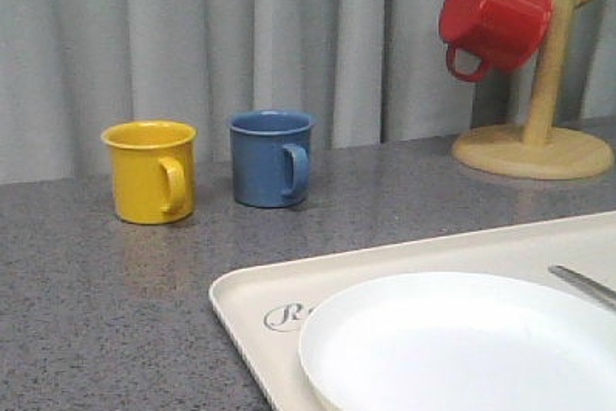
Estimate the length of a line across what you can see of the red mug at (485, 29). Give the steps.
True span ≈ 9.1 cm
Edge pixels: (439, 29), (545, 29)
Span in the image = 545 - 439 = 106 px
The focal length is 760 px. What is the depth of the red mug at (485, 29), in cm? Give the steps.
Distance from the camera = focal length × true span / span in the image = 760 × 9.1 / 106 = 65.2 cm
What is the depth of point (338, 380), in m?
0.404
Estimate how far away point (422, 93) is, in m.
0.814
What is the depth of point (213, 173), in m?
0.742
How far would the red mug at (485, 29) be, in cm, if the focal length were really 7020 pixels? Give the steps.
Distance from the camera = focal length × true span / span in the image = 7020 × 9.1 / 106 = 602.7 cm
